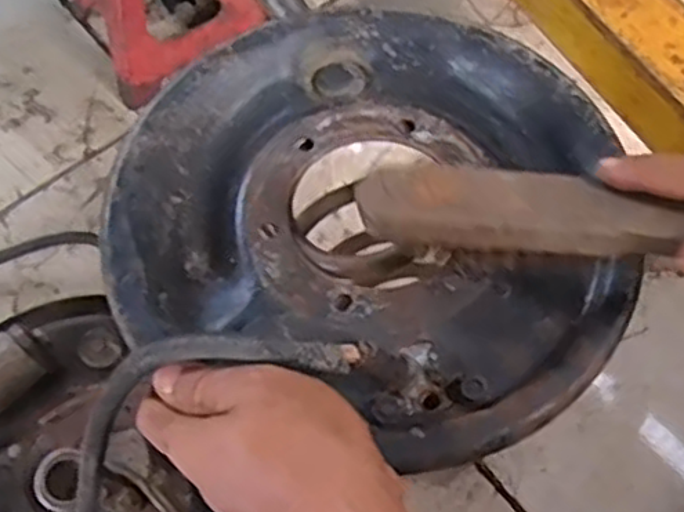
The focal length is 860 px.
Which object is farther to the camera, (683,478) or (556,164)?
(683,478)

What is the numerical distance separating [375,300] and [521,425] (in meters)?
0.094

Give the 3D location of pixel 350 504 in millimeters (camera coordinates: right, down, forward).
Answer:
(3, 95, 325)

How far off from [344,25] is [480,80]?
85mm

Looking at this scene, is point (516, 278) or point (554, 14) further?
point (554, 14)

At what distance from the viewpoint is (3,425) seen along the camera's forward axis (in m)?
0.668

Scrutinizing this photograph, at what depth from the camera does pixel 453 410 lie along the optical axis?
39.9 cm

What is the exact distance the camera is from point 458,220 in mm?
375

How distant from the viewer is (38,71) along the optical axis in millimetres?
896

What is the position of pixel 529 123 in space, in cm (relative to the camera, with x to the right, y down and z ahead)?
(10.8, -7.6, 48.6)

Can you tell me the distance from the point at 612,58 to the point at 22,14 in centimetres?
61.6

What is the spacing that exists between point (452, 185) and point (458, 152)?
9.1 cm

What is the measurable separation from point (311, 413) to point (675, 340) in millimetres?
459

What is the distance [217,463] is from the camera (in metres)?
0.358

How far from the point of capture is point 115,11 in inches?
32.84

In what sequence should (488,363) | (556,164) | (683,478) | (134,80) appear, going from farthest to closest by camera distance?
(134,80) > (683,478) > (556,164) > (488,363)

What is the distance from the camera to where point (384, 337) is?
1.366 ft

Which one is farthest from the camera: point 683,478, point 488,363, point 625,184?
point 683,478

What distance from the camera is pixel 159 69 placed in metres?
0.850

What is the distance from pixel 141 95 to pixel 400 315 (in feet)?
1.758

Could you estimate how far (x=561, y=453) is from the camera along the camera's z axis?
0.682 meters

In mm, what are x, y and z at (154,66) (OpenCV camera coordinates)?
(-179, -182, 847)

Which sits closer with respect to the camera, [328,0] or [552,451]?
[552,451]
